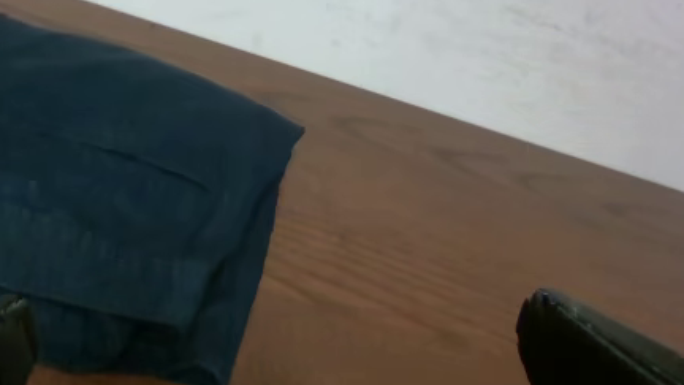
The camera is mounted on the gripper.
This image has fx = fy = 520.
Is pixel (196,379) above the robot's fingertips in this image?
No.
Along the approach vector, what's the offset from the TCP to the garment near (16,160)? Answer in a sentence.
Depth-wise, along the approach, the garment near (16,160) lies in front of the fingers by 17.5 centimetres.
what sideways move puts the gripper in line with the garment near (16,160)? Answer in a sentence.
Lining my fingers up with the garment near (16,160) takes a sideways move of 14.3 centimetres left.
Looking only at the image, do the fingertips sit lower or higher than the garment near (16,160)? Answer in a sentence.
In the image, the fingertips appear lower than the garment near (16,160).
